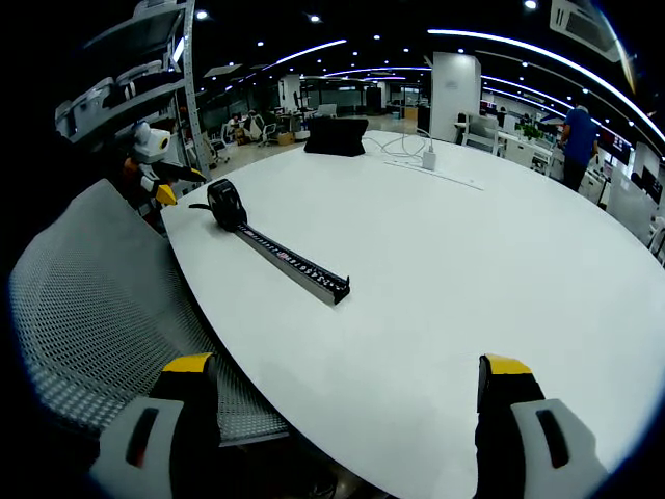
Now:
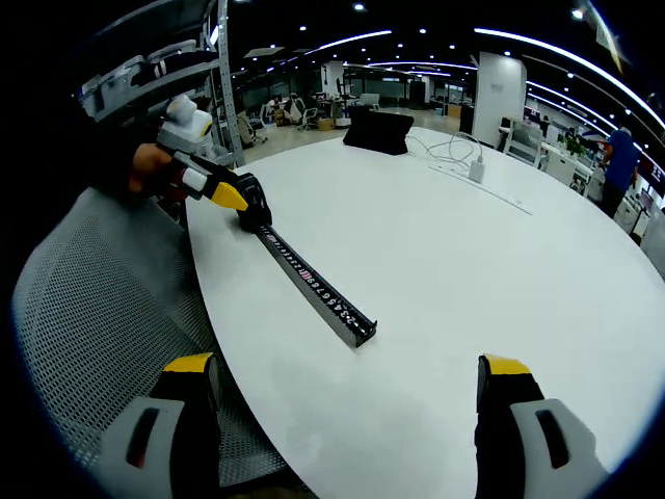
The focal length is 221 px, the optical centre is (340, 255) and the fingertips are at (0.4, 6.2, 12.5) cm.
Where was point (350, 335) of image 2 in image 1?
[327, 294]
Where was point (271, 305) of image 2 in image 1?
[256, 285]
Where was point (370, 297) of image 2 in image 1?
[341, 266]
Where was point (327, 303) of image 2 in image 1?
[305, 272]
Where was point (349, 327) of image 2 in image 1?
[326, 288]
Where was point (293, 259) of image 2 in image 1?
[270, 245]
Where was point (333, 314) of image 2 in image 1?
[310, 280]
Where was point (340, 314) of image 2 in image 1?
[317, 279]
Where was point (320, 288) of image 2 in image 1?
[297, 263]
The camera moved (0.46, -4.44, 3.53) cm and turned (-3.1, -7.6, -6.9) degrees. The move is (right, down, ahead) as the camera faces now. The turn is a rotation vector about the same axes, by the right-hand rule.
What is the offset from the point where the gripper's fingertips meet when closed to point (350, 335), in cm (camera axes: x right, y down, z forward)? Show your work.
Match in image 1: (327, 294)
Lens distortion: small
With the camera's turn undone = (327, 294) rotated by (3.1, 7.6, 6.9) degrees = (352, 282)
Shift in y = 282 - 335 = -53 px
Pixels from centre = 282 - 255 = 27 px
Depth = (focal length * move down - pixels from centre * move ahead) / shift = (221 * (-4.44) - 27 * 3.53) / (-53) = (-981.24 - 95.31) / (-53) = -1076.55 / (-53) = 20.3 cm
Right of the camera: about 0.9 cm
Down from the camera: about 7.8 cm
From the fingertips = (right, down, depth) - fingertips = (0.9, 7.8, 20.3) - (0.4, 6.2, 12.5) = (0.5, 1.6, 7.8) cm
Between the fingers? no
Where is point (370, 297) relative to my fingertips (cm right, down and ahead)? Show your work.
Match in image 1: (341, 266)
Lens distortion: small
With the camera's turn undone = (341, 266) rotated by (3.1, 7.6, 6.9) degrees = (370, 256)
Shift in y = 256 - 297 = -41 px
Pixels from centre = 256 - 255 = 1 px
Depth = (focal length * move down - pixels from centre * move ahead) / shift = (221 * (-4.44) - 1 * 3.53) / (-41) = (-981.24 - 3.53) / (-41) = -984.77 / (-41) = 24.0 cm
Right of the camera = (x - centre x) * depth / focal length = (370 - 340) * 24.0 / 221 = 3.3 cm
Down from the camera = (y - centre y) * depth / focal length = (297 - 255) * 24.0 / 221 = 4.6 cm
From the fingertips = (right, down, depth) - fingertips = (3.3, 4.6, 24.0) - (0.4, 6.2, 12.5) = (2.9, -1.6, 11.5) cm
Between the fingers? no
